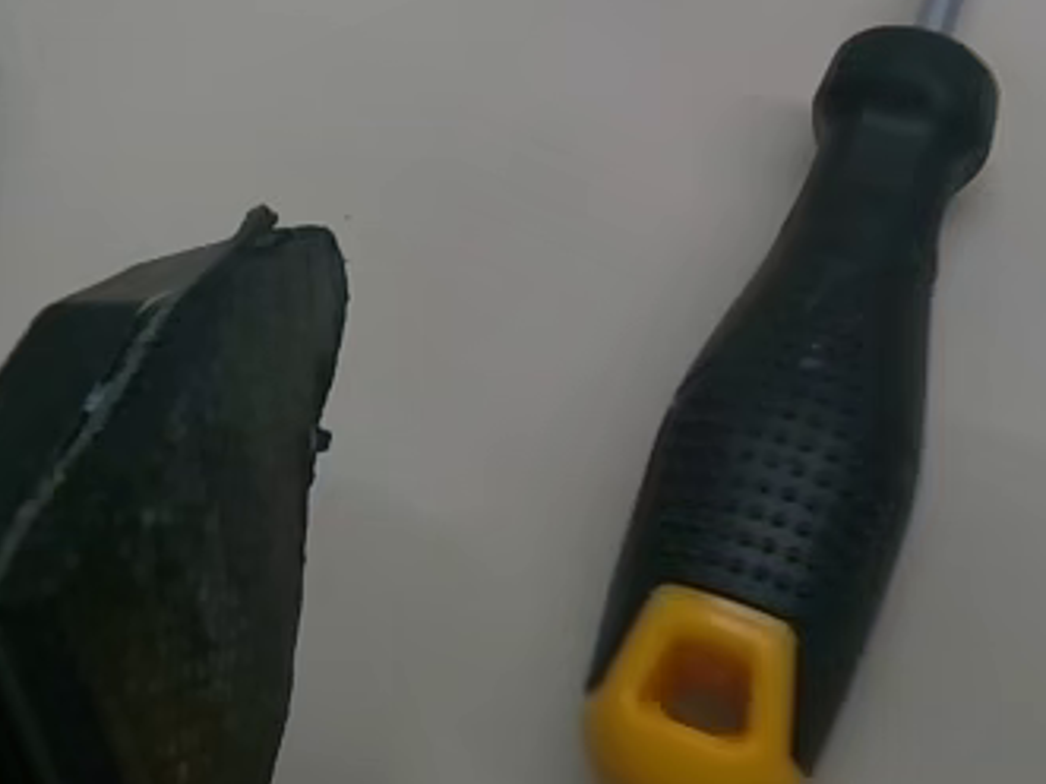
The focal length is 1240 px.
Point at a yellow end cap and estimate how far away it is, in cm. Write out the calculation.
Position in the image: (693, 706)
Endpoints: (601, 681), (790, 744)
Size in the image = sqrt((790 - 601)^2 + (744 - 681)^2) = 199 px
Real size: about 1.7 cm
Distance from the camera = focal length * real size / size in the image = 1240 * 1.7 / 199 = 10.6 cm
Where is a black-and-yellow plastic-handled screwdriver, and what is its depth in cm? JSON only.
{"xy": [775, 497], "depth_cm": 11.2}
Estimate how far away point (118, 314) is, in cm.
6.8
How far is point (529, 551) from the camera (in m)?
0.121
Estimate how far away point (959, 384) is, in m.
0.127
